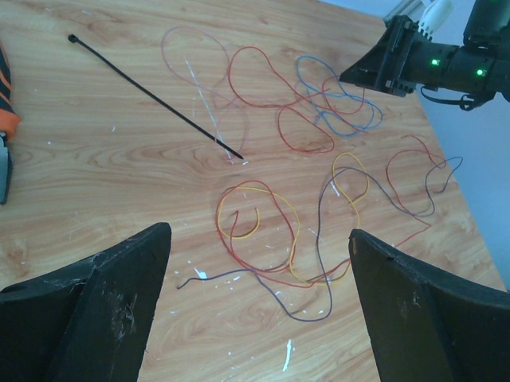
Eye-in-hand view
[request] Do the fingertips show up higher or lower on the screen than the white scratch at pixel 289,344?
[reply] Higher.
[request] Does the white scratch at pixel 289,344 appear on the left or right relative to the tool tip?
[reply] Right.
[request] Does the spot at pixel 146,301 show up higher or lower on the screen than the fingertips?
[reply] Lower.
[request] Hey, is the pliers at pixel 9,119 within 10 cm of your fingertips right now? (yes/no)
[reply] No.
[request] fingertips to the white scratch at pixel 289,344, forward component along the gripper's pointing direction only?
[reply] 1.8 cm.
